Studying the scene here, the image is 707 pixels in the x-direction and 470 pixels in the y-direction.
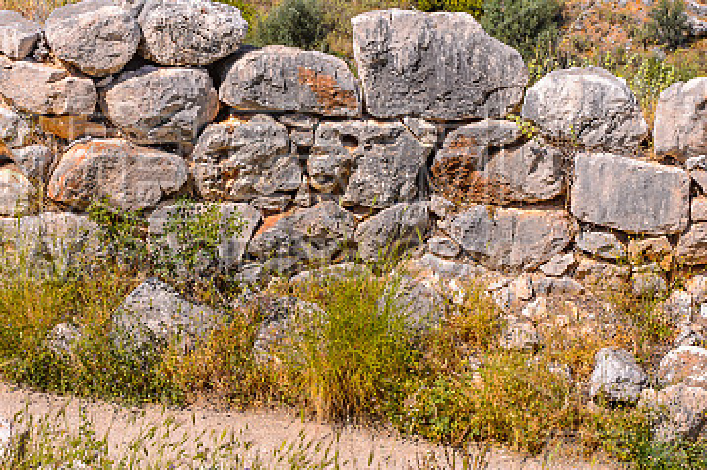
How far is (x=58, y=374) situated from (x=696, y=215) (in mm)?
3547

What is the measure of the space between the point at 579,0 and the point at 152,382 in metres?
21.5

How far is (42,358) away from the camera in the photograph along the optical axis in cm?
541

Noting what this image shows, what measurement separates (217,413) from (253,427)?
0.72 ft

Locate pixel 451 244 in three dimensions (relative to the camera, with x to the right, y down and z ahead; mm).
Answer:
(546, 53, 6202)

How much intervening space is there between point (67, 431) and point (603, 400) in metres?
2.67

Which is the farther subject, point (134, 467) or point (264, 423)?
point (264, 423)

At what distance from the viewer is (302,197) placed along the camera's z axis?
6061 millimetres

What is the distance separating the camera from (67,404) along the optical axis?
5.07 meters

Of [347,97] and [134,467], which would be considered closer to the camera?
[134,467]

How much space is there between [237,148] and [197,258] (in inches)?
25.7

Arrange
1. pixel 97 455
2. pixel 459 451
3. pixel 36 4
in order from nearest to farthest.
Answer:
pixel 97 455
pixel 459 451
pixel 36 4

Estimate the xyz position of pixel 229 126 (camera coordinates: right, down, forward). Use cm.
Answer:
(-69, -60, 585)

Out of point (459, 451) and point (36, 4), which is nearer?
point (459, 451)

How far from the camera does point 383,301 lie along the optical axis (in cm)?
585

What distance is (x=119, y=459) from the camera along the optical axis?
15.5ft

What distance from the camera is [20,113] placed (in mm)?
5779

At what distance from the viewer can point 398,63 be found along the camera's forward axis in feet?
19.4

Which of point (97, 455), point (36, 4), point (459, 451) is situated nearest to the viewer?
point (97, 455)

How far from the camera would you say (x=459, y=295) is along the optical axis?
6063mm

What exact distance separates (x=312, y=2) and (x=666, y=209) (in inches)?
637

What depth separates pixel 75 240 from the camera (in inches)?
229

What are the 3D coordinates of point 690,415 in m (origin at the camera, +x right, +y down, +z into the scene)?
(1.62, 0.88, 5.53)
